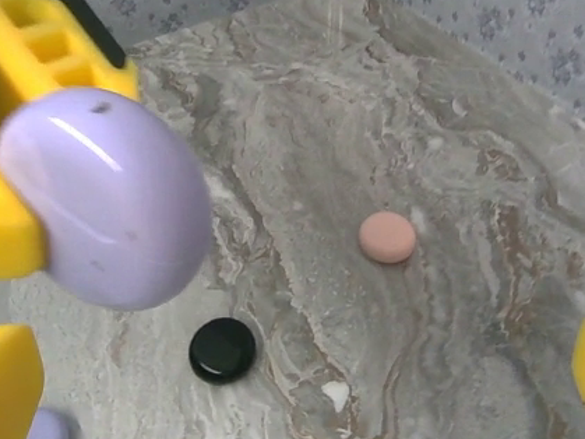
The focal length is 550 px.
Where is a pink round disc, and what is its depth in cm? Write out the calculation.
Location: (386, 232)
Edges: (359, 236), (415, 236)
Apparent span = 415 - 359 = 56 px
Actual span ≈ 4.8 cm
Depth = focal length × actual span / apparent span = 550 × 4.8 / 56 = 47.1 cm
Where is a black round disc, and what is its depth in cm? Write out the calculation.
Location: (224, 344)
Edges: (198, 376), (246, 327)
Apparent span = √((246 - 198)² + (376 - 327)²) = 69 px
Actual span ≈ 4.7 cm
Depth = focal length × actual span / apparent span = 550 × 4.7 / 69 = 37.5 cm
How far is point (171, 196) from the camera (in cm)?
10.0
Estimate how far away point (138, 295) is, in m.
0.11
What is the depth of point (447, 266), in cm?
47.2
